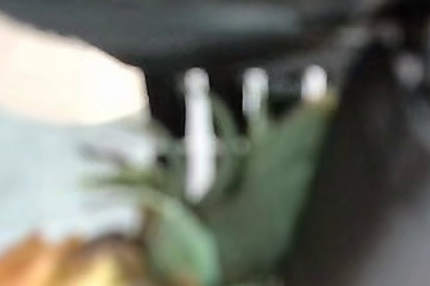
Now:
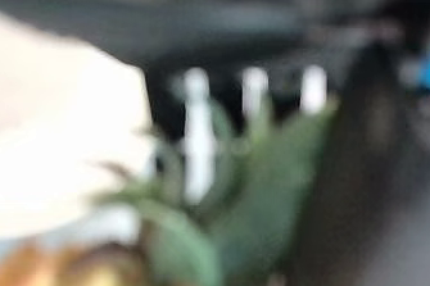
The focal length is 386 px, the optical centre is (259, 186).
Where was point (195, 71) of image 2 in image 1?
on the gripper
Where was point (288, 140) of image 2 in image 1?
moved
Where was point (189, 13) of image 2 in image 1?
on the gripper
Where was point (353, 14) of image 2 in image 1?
on the gripper
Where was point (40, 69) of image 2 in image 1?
out of view
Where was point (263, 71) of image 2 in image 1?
on the gripper
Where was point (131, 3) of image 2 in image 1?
on the gripper
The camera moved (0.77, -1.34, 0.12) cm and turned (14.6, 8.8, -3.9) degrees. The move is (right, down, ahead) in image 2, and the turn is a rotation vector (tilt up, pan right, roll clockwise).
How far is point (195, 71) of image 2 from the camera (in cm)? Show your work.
Match in image 1: it moves with the camera, so can't triangulate
Estimated depth ≈ 6.9 cm
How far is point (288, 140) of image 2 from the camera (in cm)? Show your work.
Match in image 1: it moved, so can't triangulate
Estimated depth ≈ 8.4 cm
